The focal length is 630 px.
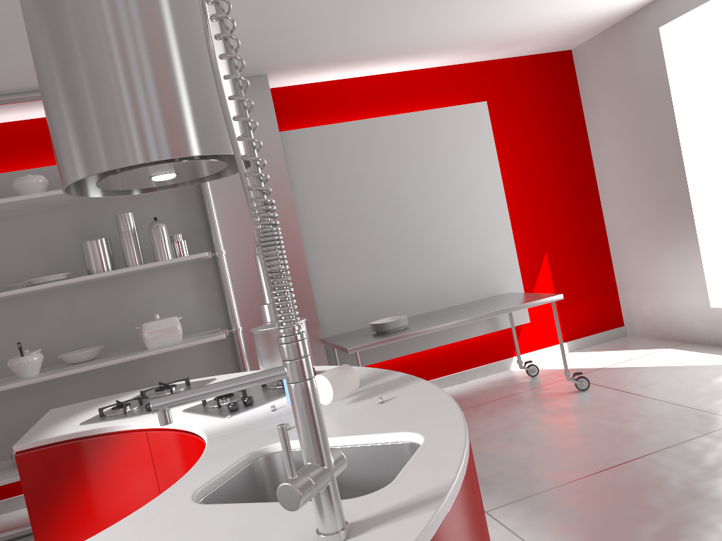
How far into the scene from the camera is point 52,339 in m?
4.05

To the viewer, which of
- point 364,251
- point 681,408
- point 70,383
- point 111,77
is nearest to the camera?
point 111,77

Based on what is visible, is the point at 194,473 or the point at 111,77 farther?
the point at 111,77

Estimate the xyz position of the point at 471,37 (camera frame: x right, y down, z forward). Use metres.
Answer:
(0.80, -1.70, 4.55)

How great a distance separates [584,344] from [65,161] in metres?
4.68

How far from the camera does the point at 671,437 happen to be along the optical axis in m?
3.20

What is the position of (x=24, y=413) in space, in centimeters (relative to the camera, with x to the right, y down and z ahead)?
(-215, 92, 400)

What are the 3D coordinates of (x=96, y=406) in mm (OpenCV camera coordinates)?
(-1023, 527, 2416)

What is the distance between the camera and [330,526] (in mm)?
880

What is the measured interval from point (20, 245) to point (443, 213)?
296 centimetres

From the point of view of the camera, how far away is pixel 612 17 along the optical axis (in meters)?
4.80

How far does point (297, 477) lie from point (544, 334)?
4871 mm

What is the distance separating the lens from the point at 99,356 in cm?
407

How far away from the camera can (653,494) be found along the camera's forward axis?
8.69 ft

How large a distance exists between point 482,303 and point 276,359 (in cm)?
287

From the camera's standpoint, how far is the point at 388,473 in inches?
52.5

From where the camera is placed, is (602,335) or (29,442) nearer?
(29,442)

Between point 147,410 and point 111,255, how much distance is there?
6.42ft

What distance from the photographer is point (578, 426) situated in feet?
11.9

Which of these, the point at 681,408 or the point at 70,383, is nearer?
the point at 681,408

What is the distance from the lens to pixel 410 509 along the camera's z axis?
938 mm

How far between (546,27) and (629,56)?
77 centimetres

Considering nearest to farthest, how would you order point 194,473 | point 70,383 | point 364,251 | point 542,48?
point 194,473, point 70,383, point 364,251, point 542,48
